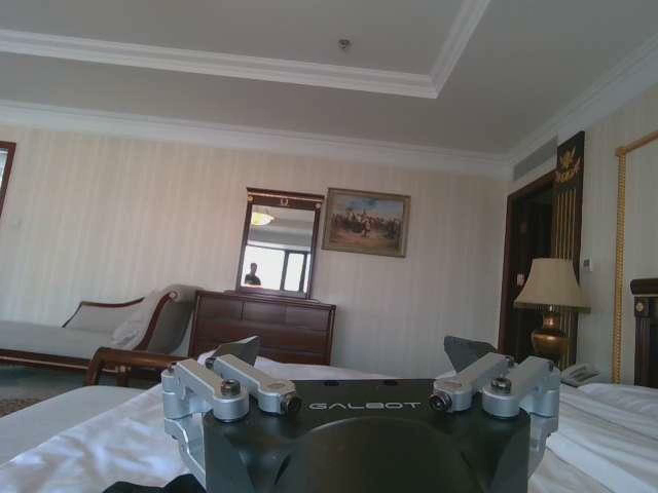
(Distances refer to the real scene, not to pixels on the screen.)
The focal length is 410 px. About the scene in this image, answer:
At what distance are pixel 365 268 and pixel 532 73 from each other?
6.639 ft

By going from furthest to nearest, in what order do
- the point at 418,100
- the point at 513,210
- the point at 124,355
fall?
the point at 513,210
the point at 418,100
the point at 124,355

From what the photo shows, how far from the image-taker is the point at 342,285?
3767 mm

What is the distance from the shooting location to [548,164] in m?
3.170

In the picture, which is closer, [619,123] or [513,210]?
[619,123]

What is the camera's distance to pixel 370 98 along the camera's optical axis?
3.088 meters

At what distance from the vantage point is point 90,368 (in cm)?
176.1

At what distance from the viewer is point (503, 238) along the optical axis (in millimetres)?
3836

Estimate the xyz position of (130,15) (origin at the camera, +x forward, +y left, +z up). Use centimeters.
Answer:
(260.3, 129.0, 152.1)

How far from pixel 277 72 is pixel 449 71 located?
3.999ft

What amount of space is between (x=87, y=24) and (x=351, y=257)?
2.660 meters

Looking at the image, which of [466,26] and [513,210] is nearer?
[466,26]

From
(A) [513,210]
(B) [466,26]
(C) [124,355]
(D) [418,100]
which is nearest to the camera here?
(C) [124,355]

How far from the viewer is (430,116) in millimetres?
3274

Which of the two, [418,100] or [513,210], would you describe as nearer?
[418,100]

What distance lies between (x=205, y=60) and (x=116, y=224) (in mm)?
1803

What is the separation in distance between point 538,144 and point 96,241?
13.210ft

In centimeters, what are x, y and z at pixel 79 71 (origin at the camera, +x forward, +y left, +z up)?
(314.0, 194.9, 140.1)

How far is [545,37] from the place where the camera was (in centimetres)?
223.5

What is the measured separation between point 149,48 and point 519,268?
3494mm

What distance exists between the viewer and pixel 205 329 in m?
3.240

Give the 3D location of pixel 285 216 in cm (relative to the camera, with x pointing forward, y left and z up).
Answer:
(379.4, 41.5, 32.5)

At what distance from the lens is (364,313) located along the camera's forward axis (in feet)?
12.259
